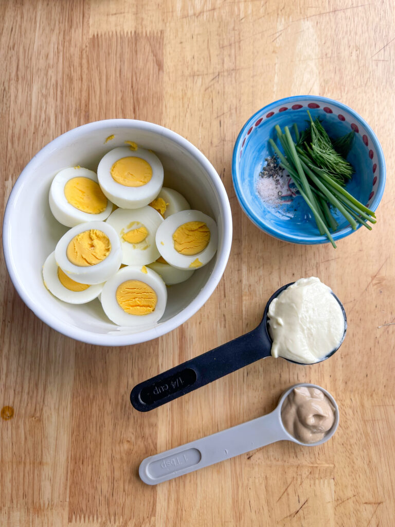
- Looking at this photo, what's the depth of the green herb bundle in centimeters? No need to be exact. Digits only.
= 41
- Does the green herb bundle have a width larger than 2.3 centimeters? Yes or no?
= yes
- Calculate the distance from the blue ceramic bowl seen at (x=290, y=203) to the green herb bundle seen at (x=322, y=175). Answer in centimeters. No need to be exact. Digits only.
= 3
- What gripper opening do I need for the halved hard boiled egg seen at (x=89, y=252) in centimeters? No need to be exact. Digits only.
= 4
